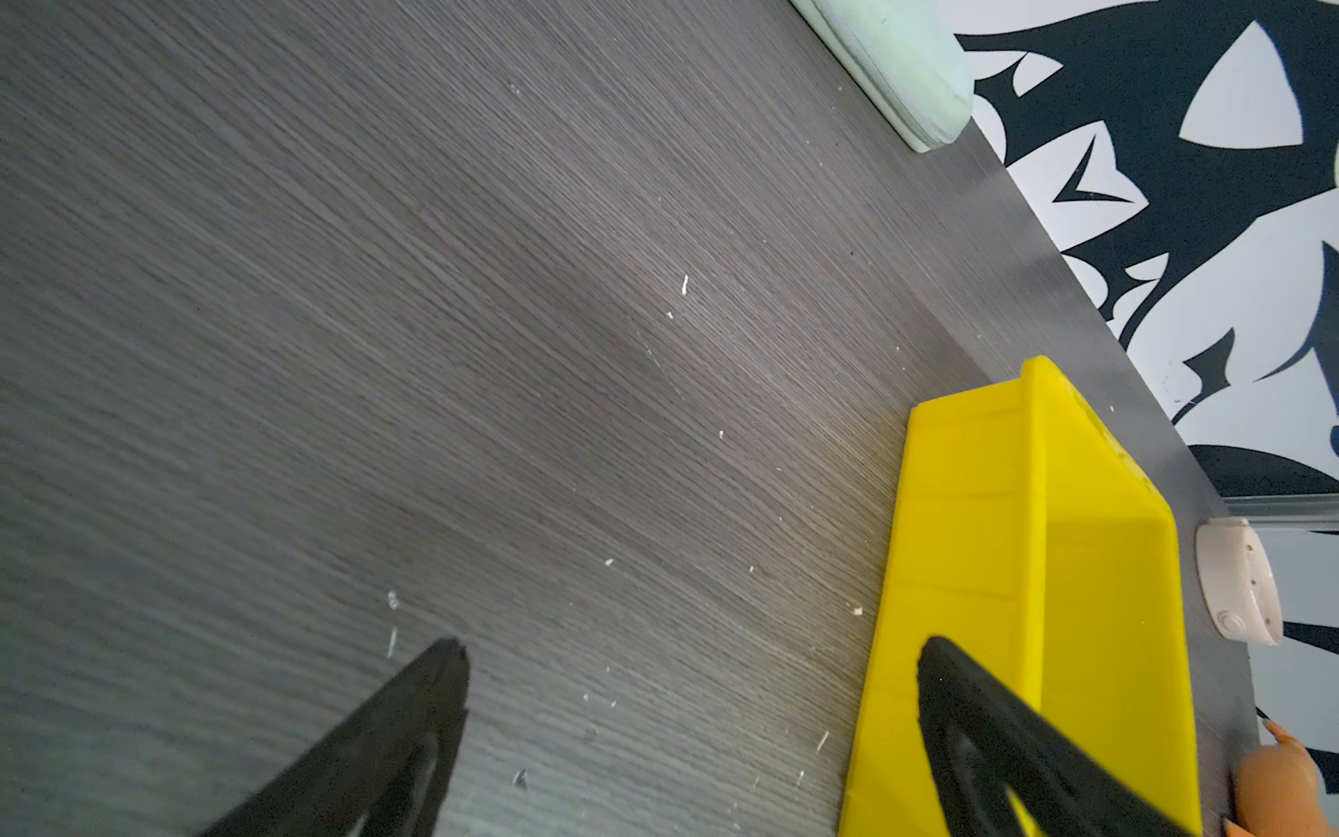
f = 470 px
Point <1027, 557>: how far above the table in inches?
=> Roughly 2.9 inches.
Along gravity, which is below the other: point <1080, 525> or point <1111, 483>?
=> Point <1080, 525>.
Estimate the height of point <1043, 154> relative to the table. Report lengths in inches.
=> Roughly 0.8 inches.
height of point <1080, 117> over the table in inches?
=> Roughly 2.2 inches.
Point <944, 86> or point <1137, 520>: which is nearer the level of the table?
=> Point <944, 86>.
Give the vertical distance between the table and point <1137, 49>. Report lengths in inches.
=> Roughly 4.1 inches.
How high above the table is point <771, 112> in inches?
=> Roughly 0.0 inches.
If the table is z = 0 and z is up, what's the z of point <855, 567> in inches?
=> Roughly 0.0 inches.
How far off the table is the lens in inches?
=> Roughly 6.5 inches.
